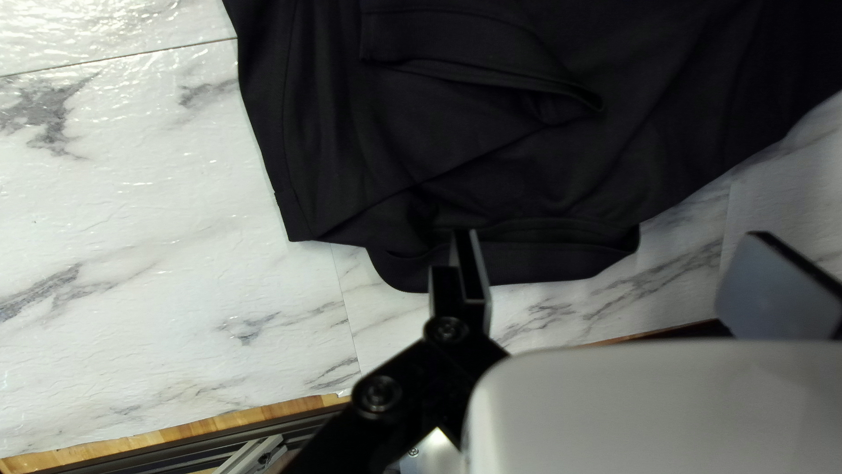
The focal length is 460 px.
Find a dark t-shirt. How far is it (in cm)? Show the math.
Pixel: (524, 120)
Edge pixels: (259, 145), (766, 145)
Size in pixels = 766 − 259 = 507 px
Real size ≈ 35.1 cm
Distance = focal length × real size ÷ size in pixels = 460 × 35.1 ÷ 507 = 31.8 cm
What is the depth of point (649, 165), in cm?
32.4
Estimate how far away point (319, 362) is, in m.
0.369
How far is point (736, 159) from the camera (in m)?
0.331
